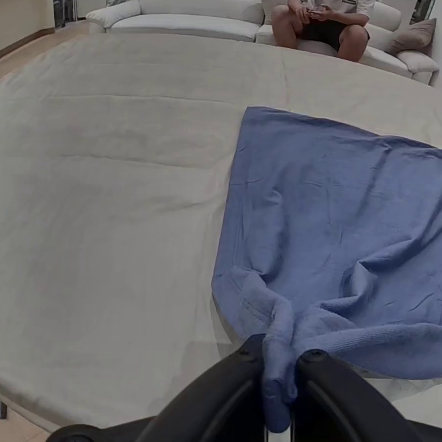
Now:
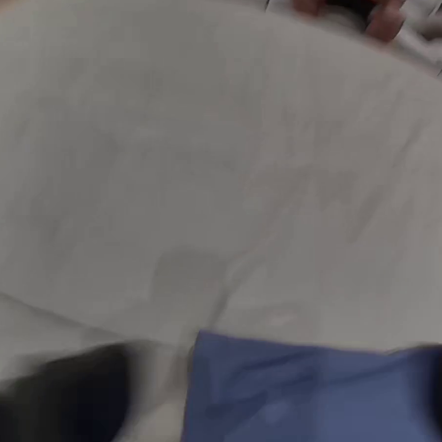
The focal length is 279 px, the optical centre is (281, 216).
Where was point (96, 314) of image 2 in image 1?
[177, 154]
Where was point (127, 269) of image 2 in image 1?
[193, 140]
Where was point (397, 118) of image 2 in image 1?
[349, 91]
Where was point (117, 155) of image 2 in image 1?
[180, 106]
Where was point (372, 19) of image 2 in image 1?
[342, 42]
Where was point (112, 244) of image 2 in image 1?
[184, 133]
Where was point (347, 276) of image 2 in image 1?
[313, 146]
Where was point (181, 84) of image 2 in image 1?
[208, 80]
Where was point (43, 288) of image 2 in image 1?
[144, 149]
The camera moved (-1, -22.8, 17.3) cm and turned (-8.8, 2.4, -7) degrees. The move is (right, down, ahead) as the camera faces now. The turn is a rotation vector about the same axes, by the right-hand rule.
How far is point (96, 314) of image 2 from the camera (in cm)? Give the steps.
In image 1: (177, 154)
Lens distortion: too large to triangulate
Estimated depth ~ 16.6 cm
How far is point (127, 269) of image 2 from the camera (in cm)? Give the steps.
In image 1: (193, 140)
Lens distortion: too large to triangulate
Estimated depth ~ 19.0 cm
